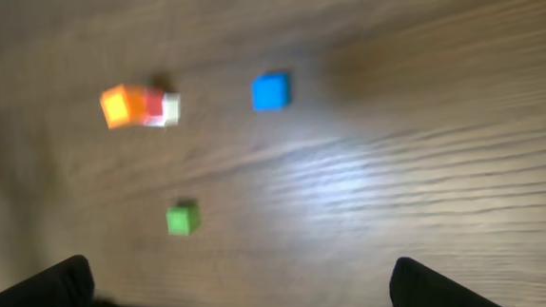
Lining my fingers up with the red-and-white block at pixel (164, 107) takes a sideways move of eight centimetres left.
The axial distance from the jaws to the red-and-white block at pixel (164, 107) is twenty-four centimetres.
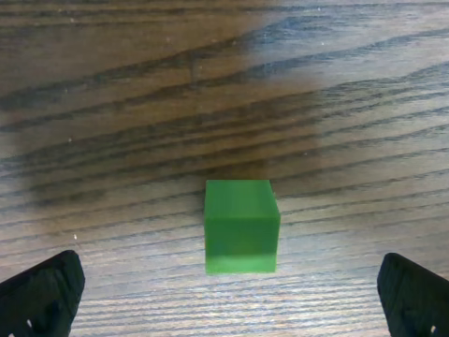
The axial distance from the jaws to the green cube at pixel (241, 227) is one centimetre.
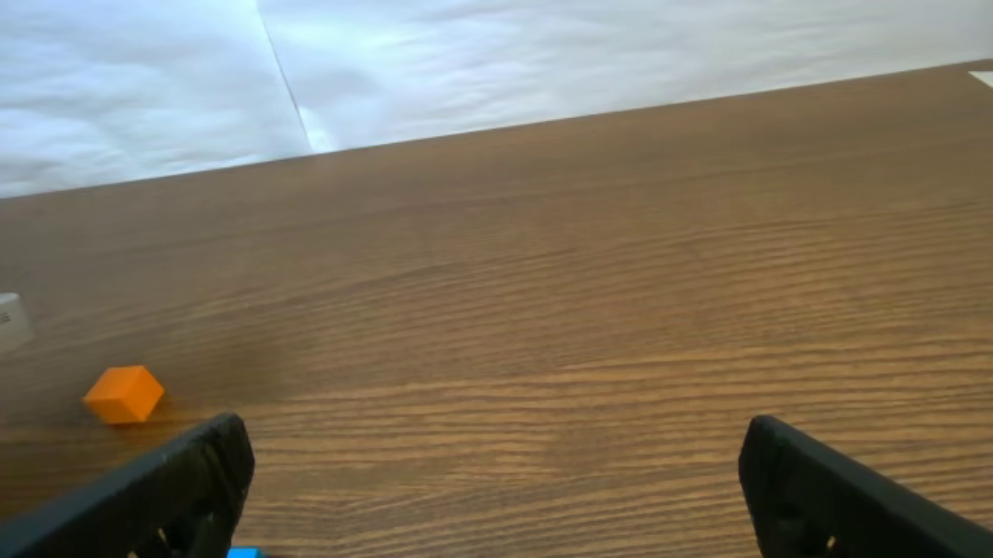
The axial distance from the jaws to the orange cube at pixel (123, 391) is seventeen centimetres.
